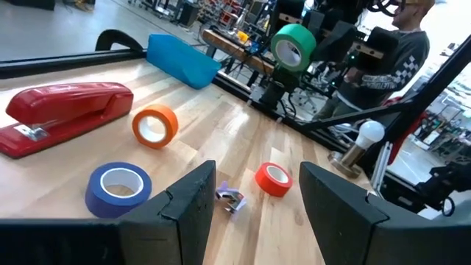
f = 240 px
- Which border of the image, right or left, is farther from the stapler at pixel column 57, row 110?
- Right
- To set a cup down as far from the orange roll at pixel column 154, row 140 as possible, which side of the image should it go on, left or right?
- Right
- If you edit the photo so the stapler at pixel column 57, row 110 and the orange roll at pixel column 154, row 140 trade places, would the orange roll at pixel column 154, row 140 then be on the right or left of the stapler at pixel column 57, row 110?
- Left
